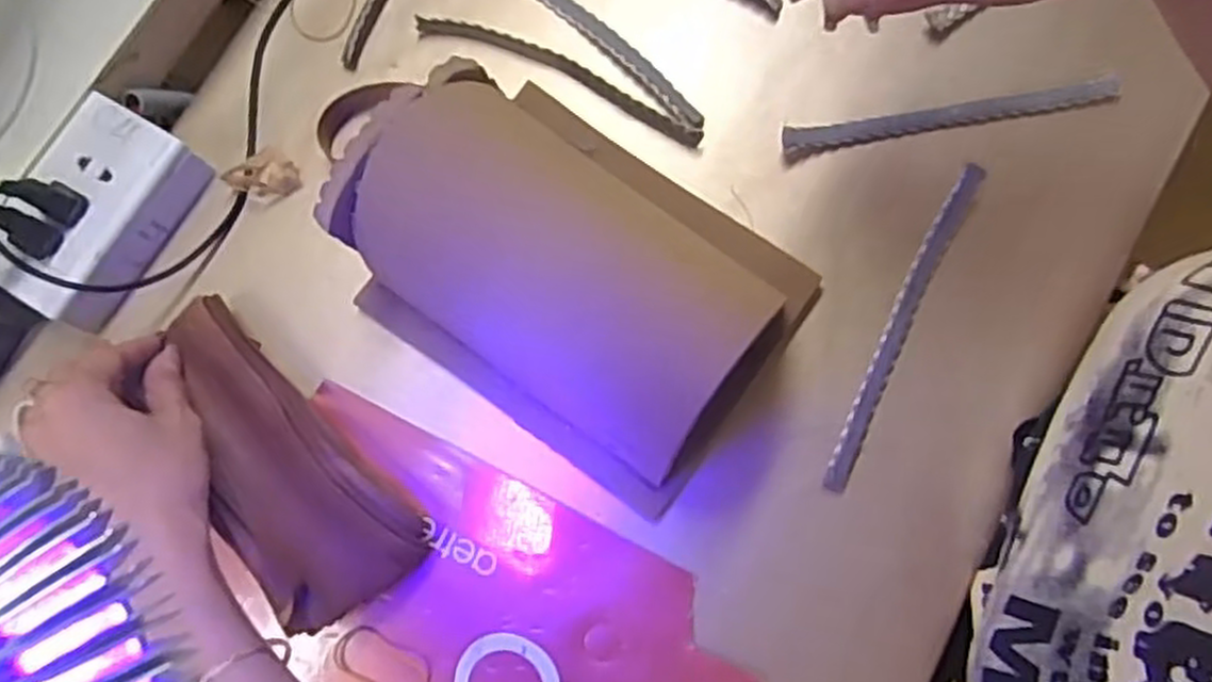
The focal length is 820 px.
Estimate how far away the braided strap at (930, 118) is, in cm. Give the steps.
Opposite edges: (780, 144), (1120, 92)
Real span ≈ 19.6 cm
Apparent span = √((1120 - 780)² + (144 - 92)²) = 344 px
Distance = focal length · real span / apparent span = 820 · 19.6 / 344 = 46.7 cm
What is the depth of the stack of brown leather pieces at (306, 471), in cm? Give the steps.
Opposite edges: (181, 311), (377, 596)
Real span ≈ 18.0 cm
Apparent span = √((377 - 181)² + (596 - 311)²) = 346 px
Distance = focal length · real span / apparent span = 820 · 18.0 / 346 = 42.7 cm
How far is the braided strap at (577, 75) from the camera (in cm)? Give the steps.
Opposite edges: (418, 16), (703, 132)
Real span ≈ 18.2 cm
Apparent span = √((703 - 418)² + (132 - 16)²) = 308 px
Distance = focal length · real span / apparent span = 820 · 18.2 / 308 = 48.5 cm
